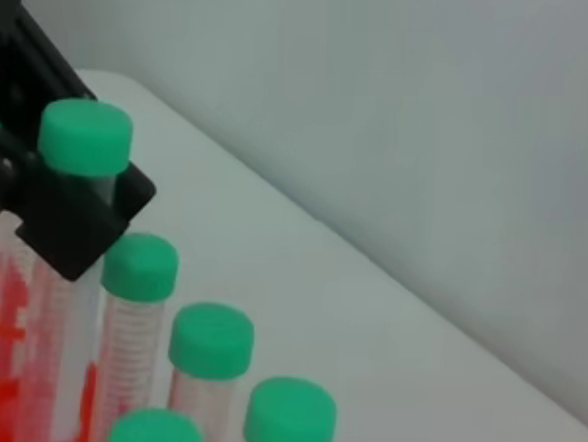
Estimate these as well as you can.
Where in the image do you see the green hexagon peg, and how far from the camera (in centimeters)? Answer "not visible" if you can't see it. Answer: not visible
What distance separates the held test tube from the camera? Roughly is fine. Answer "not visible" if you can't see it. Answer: Approximately 32 cm
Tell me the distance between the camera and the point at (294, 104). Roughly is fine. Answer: Approximately 61 cm
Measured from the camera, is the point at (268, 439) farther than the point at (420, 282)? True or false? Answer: False
